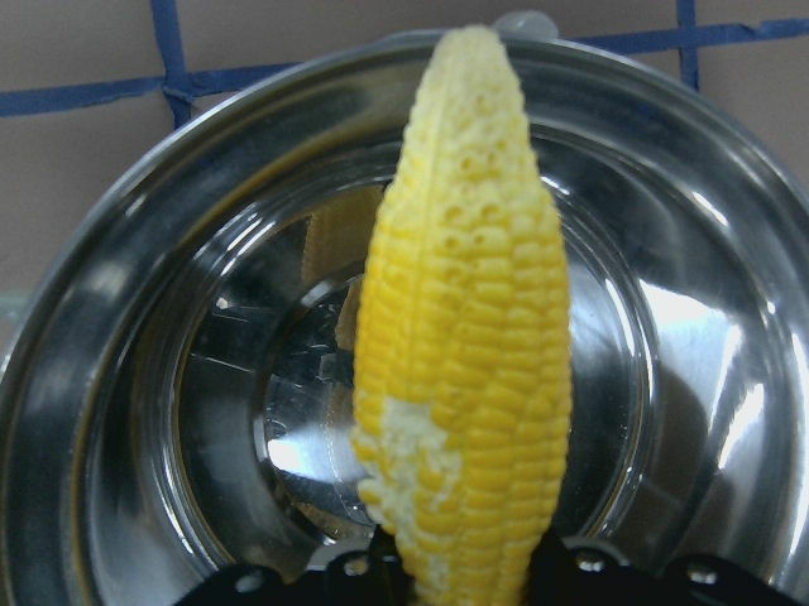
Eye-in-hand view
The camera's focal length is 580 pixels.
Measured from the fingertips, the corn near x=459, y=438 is 6 cm away.
